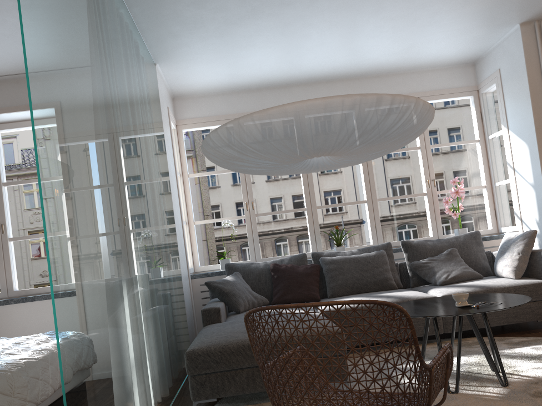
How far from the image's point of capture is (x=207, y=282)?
4.33 metres

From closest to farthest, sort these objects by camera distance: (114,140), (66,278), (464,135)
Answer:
(66,278), (114,140), (464,135)

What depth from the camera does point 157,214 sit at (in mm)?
3676

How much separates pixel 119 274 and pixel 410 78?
4421 mm

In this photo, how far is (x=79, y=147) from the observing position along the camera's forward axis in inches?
81.9

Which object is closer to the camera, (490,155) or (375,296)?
(375,296)

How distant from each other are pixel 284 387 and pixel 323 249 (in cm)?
5772

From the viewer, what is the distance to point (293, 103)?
2492mm

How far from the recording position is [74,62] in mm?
2181

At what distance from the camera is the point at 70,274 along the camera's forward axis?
1.76m

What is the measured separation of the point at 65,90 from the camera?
2.01 m

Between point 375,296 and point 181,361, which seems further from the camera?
point 375,296

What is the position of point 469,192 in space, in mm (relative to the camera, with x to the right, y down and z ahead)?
(20686, -1045, 51389)

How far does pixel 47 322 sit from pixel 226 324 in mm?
1845

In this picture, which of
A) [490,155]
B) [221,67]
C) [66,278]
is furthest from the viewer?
[490,155]

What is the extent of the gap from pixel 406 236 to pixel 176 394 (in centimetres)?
5248

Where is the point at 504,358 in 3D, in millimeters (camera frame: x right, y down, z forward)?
(1580, 1048, 3249)

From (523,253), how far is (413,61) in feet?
7.88

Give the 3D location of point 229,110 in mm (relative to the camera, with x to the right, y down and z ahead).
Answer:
(-469, -1029, 5590)

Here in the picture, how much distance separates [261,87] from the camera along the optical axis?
5620mm

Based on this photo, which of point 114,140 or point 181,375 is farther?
point 181,375

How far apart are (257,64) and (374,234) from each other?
2.21 m

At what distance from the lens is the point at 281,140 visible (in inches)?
104
